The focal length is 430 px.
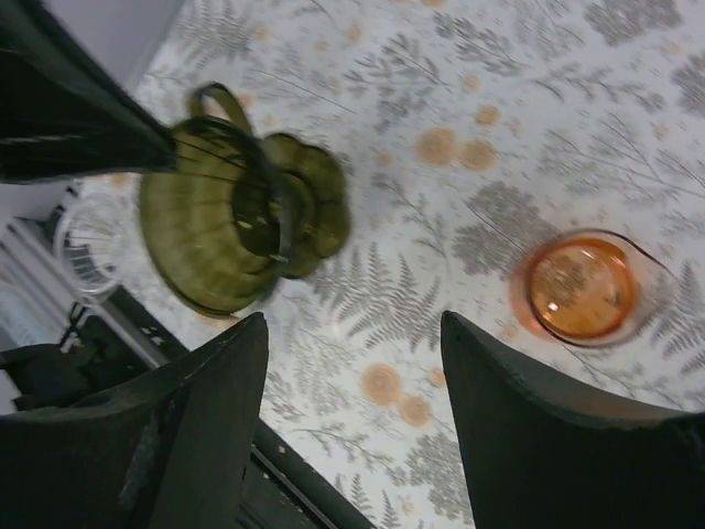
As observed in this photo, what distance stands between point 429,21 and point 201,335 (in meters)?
0.416

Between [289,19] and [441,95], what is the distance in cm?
20.4

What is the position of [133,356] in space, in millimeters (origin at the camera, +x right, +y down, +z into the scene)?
(-267, 105, 514)

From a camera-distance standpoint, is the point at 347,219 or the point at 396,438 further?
the point at 396,438

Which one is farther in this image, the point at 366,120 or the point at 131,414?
the point at 366,120

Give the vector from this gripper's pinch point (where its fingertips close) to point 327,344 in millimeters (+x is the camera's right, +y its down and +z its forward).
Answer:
(-28, 58, 294)

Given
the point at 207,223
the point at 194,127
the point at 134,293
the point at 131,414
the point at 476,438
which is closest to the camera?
the point at 131,414

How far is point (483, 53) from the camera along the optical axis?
1.353ft

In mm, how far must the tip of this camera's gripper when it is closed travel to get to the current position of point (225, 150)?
145

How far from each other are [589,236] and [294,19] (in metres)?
0.388

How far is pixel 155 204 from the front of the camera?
24.4 cm

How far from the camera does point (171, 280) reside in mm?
247

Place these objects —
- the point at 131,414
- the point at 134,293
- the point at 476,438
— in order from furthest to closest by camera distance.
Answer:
the point at 134,293
the point at 476,438
the point at 131,414

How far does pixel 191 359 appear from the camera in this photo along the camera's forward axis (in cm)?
10.0

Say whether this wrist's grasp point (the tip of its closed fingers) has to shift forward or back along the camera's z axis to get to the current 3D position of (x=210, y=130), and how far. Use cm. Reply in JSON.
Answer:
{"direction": "forward", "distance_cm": 7.5}

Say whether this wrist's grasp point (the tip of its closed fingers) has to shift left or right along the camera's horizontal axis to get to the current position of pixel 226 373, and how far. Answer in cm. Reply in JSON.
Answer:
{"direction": "left", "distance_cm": 2.9}

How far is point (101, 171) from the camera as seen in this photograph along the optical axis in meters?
0.218

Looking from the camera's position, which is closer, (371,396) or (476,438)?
(476,438)

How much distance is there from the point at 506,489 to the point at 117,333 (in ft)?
1.795

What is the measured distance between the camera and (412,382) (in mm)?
413

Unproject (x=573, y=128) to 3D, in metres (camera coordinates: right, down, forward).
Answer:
(0.193, -0.126, 0.382)

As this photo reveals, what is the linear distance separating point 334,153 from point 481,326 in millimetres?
230

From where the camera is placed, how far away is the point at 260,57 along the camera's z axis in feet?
1.620

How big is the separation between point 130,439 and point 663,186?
1.391 ft

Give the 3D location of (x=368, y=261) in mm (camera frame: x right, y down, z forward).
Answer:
(12, -8, 435)

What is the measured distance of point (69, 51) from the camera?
0.600ft

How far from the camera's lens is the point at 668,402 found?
0.346 m
